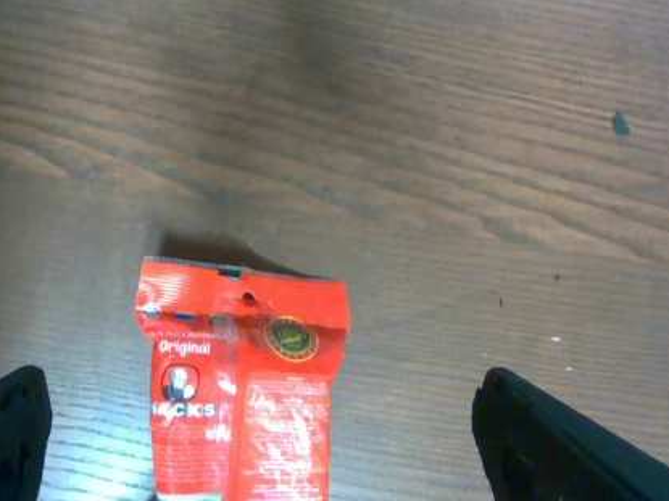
Q1. How far does the TCP still need to travel forward to reach the level of the red snack packet near 245,329? Reply in plain English.
A1. Approx. 5.3 inches.

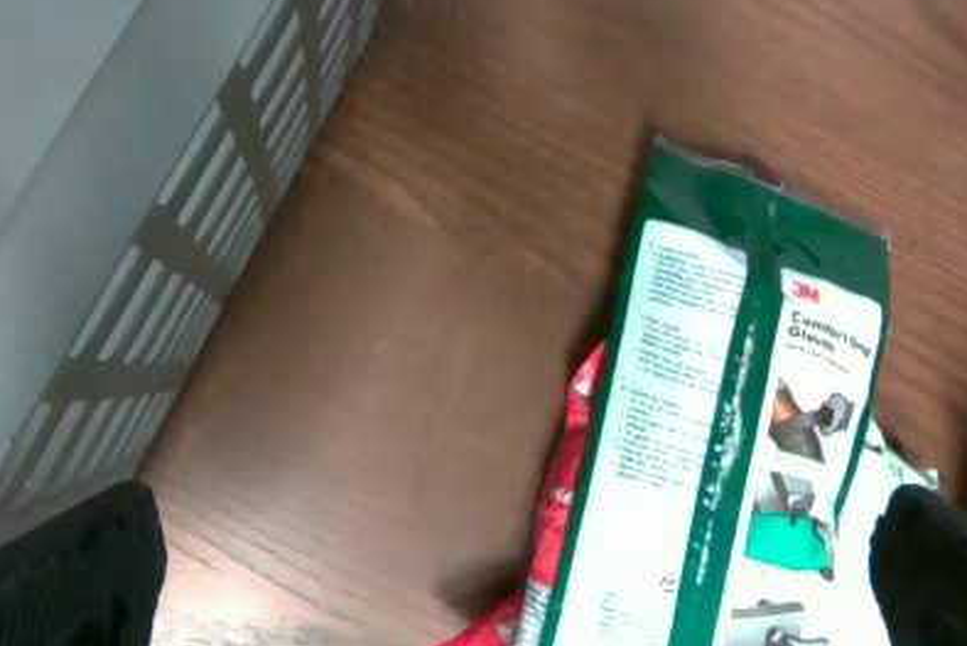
Q2. How far does the TCP still need to travel forward to reach the level of the green package near 693,603? Reply in plain English.
A2. Approx. 6.4 inches.

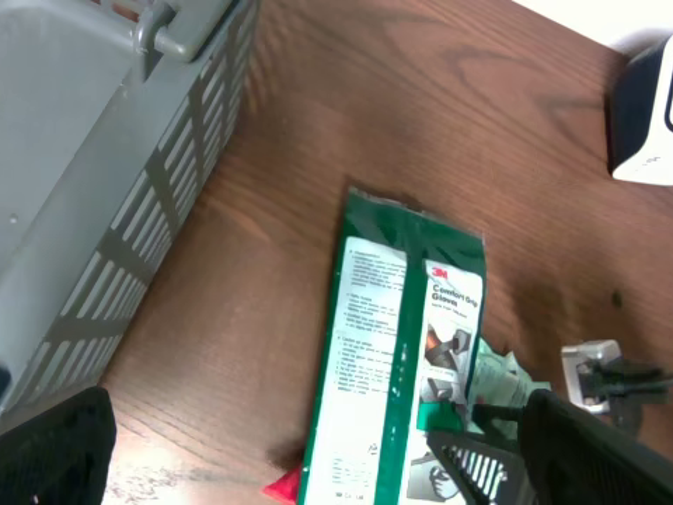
Q3. How far does the TCP still need to travel forward to reach the level of the packet near 408,285? Reply in plain English.
A3. Approx. 9.6 inches.

